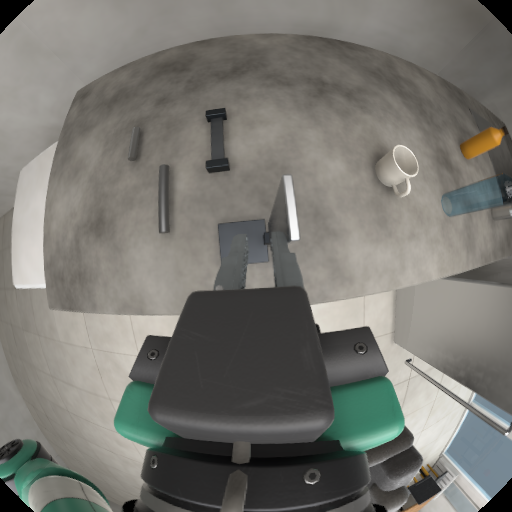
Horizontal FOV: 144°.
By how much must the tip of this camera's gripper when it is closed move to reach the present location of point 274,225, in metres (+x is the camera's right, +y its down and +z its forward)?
(0.019, -0.024, 0.071)

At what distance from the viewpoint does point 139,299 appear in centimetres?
42.8

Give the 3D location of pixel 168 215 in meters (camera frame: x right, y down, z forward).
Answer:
(-0.192, -0.089, 0.415)

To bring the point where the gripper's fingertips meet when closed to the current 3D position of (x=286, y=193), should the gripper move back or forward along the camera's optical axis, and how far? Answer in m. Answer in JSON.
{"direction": "back", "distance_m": 0.029}

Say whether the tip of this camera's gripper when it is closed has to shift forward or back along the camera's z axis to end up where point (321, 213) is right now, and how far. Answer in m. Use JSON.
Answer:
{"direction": "forward", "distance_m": 0.257}

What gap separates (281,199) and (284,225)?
0.021 meters

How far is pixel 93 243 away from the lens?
1.412 ft

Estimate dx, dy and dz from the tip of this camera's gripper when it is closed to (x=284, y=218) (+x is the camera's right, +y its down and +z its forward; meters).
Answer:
(0.019, -0.017, -0.015)

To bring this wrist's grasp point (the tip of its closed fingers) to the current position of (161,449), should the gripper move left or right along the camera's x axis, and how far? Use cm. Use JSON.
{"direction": "left", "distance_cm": 2.4}

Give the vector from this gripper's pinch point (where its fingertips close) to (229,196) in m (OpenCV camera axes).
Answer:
(-0.060, -0.117, 0.259)

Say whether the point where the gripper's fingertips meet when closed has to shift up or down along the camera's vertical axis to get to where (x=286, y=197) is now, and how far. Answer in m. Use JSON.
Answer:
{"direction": "up", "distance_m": 0.030}

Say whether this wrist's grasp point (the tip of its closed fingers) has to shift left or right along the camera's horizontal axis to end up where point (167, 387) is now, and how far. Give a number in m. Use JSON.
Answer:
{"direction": "left", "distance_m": 0.018}

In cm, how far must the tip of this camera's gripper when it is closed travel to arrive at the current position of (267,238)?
19.4

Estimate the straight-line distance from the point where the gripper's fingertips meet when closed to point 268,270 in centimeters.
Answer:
26.1

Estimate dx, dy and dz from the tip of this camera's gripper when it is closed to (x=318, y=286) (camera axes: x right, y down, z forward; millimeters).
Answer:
(132, 78, 256)

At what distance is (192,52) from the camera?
0.433 m

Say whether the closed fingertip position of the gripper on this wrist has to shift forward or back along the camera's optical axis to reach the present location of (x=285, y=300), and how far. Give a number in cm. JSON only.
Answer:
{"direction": "back", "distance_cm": 12.3}

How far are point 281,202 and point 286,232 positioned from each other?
0.027 metres

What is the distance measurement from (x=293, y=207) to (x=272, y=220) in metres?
0.120

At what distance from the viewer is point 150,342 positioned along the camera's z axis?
0.202ft
